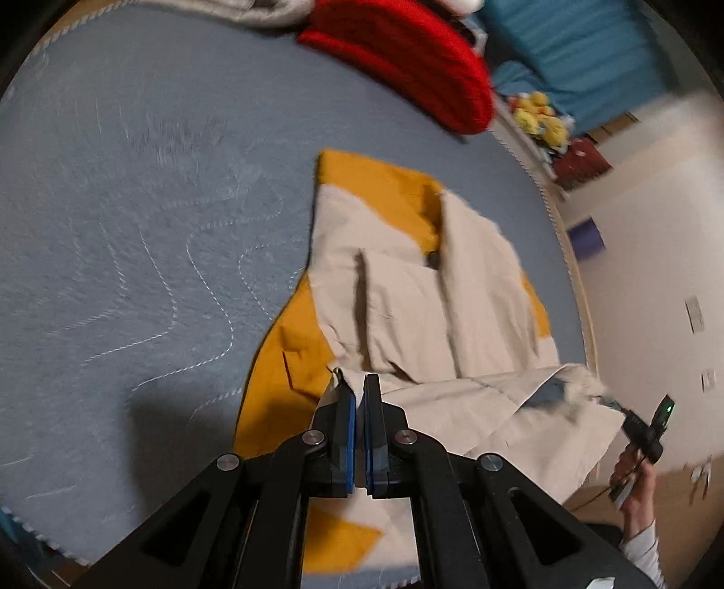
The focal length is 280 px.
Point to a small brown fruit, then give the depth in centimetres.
Not in the image.
